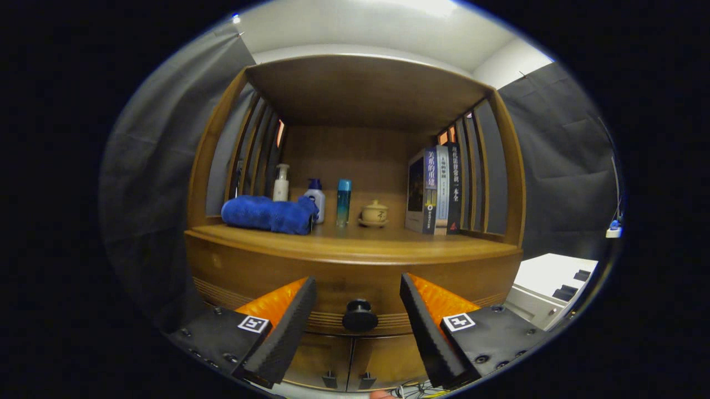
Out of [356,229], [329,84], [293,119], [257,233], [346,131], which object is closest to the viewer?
[257,233]

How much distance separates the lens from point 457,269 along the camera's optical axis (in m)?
0.215

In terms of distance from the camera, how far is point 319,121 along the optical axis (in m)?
0.541

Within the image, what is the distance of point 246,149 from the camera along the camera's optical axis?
1.149 feet

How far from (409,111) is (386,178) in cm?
26.2

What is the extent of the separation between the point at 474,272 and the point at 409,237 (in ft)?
0.565

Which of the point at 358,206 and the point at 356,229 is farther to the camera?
the point at 358,206

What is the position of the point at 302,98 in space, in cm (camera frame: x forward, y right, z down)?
(38.9, -15.5, -33.4)

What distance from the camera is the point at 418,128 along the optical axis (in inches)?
21.55

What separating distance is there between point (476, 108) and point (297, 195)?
2.052 ft

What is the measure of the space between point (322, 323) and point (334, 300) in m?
0.046

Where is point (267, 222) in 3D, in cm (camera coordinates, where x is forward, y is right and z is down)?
(28.0, -15.8, 3.1)

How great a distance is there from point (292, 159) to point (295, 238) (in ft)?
1.330

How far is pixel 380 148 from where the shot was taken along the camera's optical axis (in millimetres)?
587

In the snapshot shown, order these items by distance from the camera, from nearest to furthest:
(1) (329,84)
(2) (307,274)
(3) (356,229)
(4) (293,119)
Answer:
(2) (307,274) → (1) (329,84) → (3) (356,229) → (4) (293,119)

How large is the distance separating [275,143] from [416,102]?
0.441 metres

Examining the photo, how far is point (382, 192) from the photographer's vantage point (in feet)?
1.947

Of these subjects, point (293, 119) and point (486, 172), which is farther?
point (293, 119)

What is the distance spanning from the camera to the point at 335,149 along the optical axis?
580 mm

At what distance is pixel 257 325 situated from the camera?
60mm

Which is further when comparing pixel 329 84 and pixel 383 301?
pixel 329 84

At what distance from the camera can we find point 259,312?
0.080 metres

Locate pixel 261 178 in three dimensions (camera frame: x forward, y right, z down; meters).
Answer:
(0.450, -0.276, -0.091)
